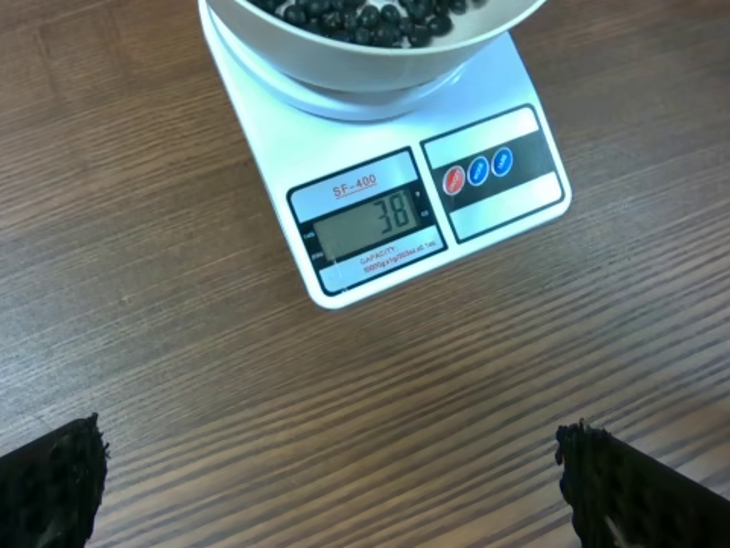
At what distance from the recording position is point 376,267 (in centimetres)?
24.4

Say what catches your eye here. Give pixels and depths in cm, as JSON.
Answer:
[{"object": "scale", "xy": [504, 198], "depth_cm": 25.9}]

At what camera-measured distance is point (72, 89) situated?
24.4 cm

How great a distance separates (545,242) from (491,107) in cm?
8.0

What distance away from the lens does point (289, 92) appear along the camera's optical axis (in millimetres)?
227

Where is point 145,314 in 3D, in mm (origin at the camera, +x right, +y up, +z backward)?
(-108, -20, -238)

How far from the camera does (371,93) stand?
21.0 cm

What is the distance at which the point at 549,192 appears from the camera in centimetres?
26.5

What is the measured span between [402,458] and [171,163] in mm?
192

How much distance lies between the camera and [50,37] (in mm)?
245

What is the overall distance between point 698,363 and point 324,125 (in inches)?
9.83

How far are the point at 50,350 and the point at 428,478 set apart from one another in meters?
0.196

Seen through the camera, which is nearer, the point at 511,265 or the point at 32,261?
the point at 32,261

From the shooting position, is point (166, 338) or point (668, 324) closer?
point (166, 338)

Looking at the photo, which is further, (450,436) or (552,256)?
(552,256)

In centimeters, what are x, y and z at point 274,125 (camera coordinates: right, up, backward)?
(-4.4, 7.2, -23.7)

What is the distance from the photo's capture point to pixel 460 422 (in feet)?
0.853

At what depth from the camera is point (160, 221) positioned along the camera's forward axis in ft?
0.802
